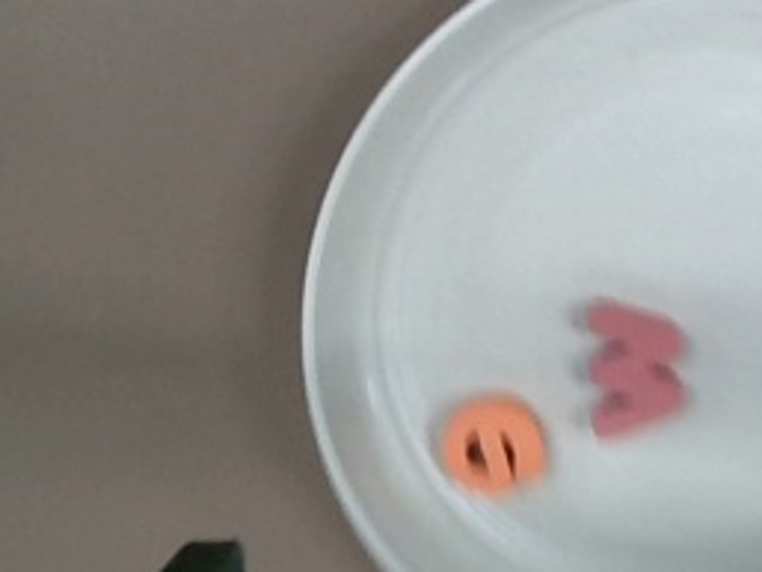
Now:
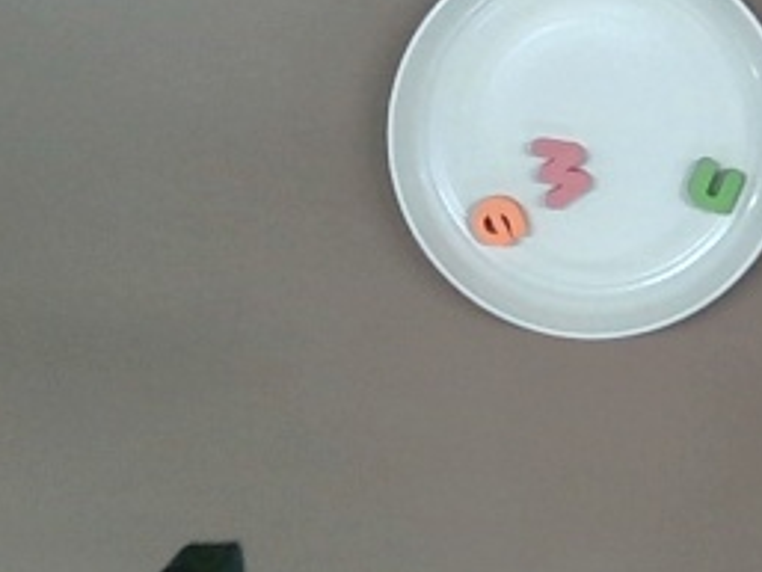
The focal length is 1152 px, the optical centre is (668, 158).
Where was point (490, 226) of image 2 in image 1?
[476, 453]
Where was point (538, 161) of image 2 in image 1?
[590, 342]
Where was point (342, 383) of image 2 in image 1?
out of view
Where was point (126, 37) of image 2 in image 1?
out of view
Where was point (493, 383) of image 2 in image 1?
out of view
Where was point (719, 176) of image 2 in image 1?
out of view
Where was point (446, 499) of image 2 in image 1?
out of view
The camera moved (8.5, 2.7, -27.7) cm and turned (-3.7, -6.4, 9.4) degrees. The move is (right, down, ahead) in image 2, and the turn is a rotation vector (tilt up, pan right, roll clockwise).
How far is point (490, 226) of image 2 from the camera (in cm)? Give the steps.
In image 1: (476, 453)
Lens distortion: small
With the camera's turn undone = (476, 453) rotated by (3.7, 6.4, -9.4) degrees = (651, 389)
Shift in y = 389 - 226 = 163 px
Pixels from centre = 389 - 158 = 231 px
Depth = (focal length * move down - pixels from centre * move ahead) / shift = (1152 * 2.7 - 231 * (-27.7)) / 163 = (3110.4 - (-6398.7)) / 163 = 9509.1 / 163 = 58.3 cm
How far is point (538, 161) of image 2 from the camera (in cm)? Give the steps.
In image 1: (590, 342)
Lens distortion: small
With the camera's turn undone = (590, 342) rotated by (3.7, 6.4, -9.4) degrees = (743, 266)
Shift in x = 743 - 538 = 205 px
Pixels from centre = 743 - 668 = 75 px
Depth = (focal length * move right - pixels from centre * move ahead) / shift = (1152 * 8.5 - 75 * (-27.7)) / 205 = (9792 - (-2077.5)) / 205 = 11869.5 / 205 = 57.9 cm
